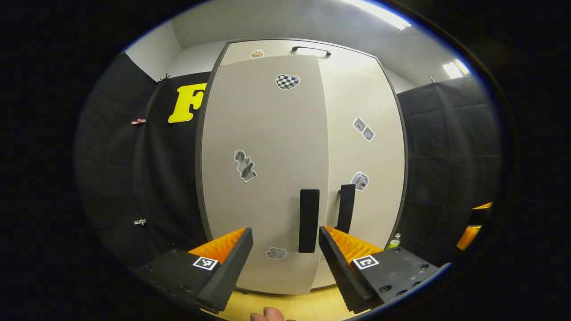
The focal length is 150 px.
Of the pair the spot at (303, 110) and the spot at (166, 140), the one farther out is the spot at (166, 140).
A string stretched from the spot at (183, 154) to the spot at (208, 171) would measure 64.6 centimetres.
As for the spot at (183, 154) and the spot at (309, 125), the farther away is the spot at (183, 154).
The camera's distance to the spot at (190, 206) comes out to 69.1 centimetres.
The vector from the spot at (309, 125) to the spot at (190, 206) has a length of 85.8 centimetres.
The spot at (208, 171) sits 24.9 centimetres from the camera.
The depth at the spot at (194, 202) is 70.3 centimetres.
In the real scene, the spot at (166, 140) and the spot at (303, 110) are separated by 88.3 centimetres, point to point.
